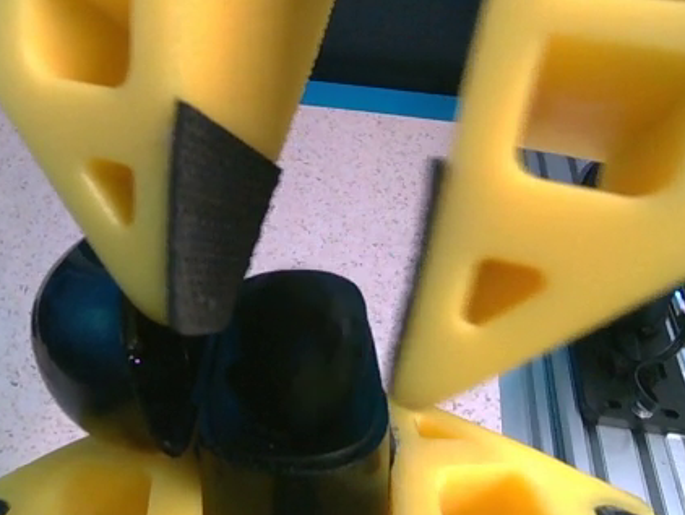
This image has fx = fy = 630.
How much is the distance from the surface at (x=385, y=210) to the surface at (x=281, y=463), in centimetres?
In the real scene, the surface at (x=385, y=210) and the surface at (x=281, y=463) are separated by 51.2 centimetres, point to point.

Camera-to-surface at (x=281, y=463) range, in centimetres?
The distance between the lens and the surface at (x=281, y=463) is 5.7 centimetres.

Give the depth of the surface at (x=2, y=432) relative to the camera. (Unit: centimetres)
The surface at (x=2, y=432) lies at roughly 38.7 centimetres from the camera.

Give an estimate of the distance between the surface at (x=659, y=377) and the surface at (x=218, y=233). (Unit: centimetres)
As the crow flies, the surface at (x=659, y=377) to the surface at (x=218, y=233) is 45.2 centimetres.

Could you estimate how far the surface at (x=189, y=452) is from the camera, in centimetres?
From the lens, the surface at (x=189, y=452) is about 6.7 centimetres away.

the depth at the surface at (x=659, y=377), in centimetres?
The z-distance from the camera to the surface at (x=659, y=377) is 44.5 centimetres.

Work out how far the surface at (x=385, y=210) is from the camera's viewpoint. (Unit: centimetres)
The distance between the lens and the surface at (x=385, y=210) is 56.4 centimetres.

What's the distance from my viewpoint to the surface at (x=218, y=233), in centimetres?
The z-distance from the camera to the surface at (x=218, y=233) is 6.0 centimetres.

